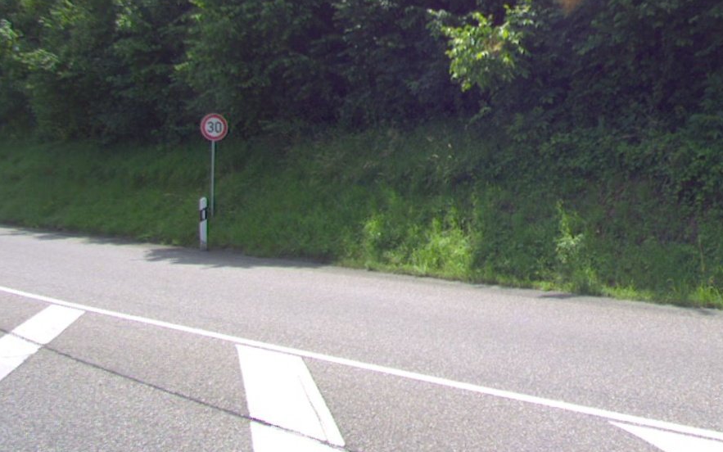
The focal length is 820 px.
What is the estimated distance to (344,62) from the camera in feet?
66.2

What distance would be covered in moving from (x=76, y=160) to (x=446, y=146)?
59.4 ft

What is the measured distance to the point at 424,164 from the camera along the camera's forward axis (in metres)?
15.5

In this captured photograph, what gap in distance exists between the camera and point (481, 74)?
44.9 ft

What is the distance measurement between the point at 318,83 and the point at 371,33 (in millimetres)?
2608

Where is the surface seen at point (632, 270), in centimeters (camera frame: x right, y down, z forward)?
(374, 62, 1090)

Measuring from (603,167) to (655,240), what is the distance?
2.07 meters

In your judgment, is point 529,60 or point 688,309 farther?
point 529,60

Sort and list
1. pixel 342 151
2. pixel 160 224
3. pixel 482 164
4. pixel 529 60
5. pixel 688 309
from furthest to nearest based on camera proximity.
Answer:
1. pixel 160 224
2. pixel 342 151
3. pixel 482 164
4. pixel 529 60
5. pixel 688 309

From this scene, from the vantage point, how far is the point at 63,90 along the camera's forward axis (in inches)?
1141

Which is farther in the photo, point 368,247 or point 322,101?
point 322,101

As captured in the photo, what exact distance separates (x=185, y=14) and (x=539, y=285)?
17.8 metres

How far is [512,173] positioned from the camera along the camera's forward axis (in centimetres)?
1398

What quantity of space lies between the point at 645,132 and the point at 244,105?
1126 cm

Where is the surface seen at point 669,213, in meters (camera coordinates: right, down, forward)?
(4.44, -0.15, 11.30)

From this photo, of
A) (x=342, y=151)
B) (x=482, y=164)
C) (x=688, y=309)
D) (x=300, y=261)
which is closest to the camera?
(x=688, y=309)

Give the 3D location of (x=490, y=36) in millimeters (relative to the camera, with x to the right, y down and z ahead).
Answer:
(2178, -3113, 13483)

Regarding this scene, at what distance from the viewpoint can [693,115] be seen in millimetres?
12656

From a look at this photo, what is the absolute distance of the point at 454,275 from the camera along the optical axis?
12.6 metres

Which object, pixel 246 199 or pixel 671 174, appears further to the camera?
pixel 246 199

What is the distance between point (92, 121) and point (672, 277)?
22.6 m

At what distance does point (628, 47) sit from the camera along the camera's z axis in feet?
41.0

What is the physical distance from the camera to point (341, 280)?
13011 millimetres
